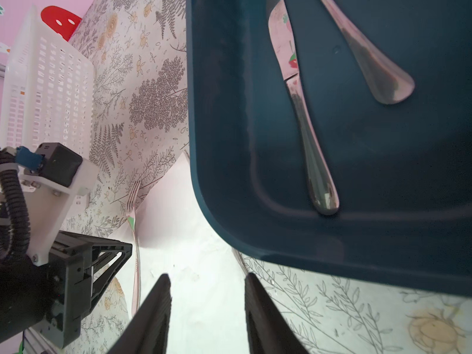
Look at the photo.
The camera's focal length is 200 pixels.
- Is the white perforated basket located at column 46, row 112 situated farther than 540 millimetres from the tips of the gripper's fingers, straight-line? True or false?
- False.
- Which way, closer to the camera or farther from it, must the dark blue tray located at column 410, row 154 be carried to arrive at the white perforated basket located at column 46, row 112?
- Farther.
- Need to move the gripper away from the knife located at column 323, row 196 — which way sideways should it go?
- Left.
- Moving the knife located at column 323, row 196 horizontally to reach the dark blue tray located at column 410, row 154: right or left?
- Right.
- Thinking about the white perforated basket located at column 46, row 112, would the knife located at column 323, row 196 need to go farther away from the camera or closer to the camera to end up in the same spot?
- Farther.
- With this view, which vertical direction should the gripper go to avoid bumping into the dark blue tray located at column 410, row 154?
- Down.
